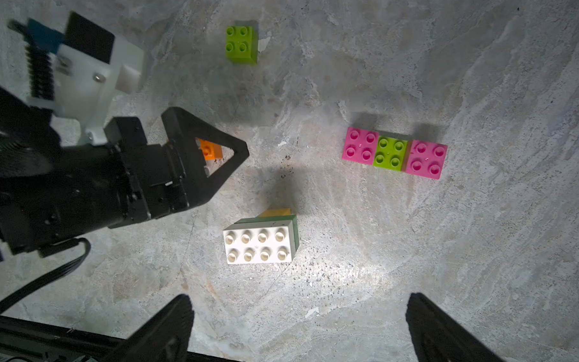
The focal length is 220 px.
- camera-to-spot at (136, 241) distance (cm): 32
- farther one between the spot at (370, 241) and the spot at (186, 187): spot at (370, 241)
- farther of the spot at (497, 175) and the spot at (232, 283): spot at (232, 283)
- depth at the spot at (339, 87) (cm): 25
- the spot at (177, 55) distance from lens (cm): 28
- Distance (the spot at (339, 87), the spot at (177, 55)) (cm): 21
- measured distance the spot at (232, 283) to the spot at (370, 241) (cm): 19
- d(the spot at (497, 175), the spot at (186, 187)) (cm): 30
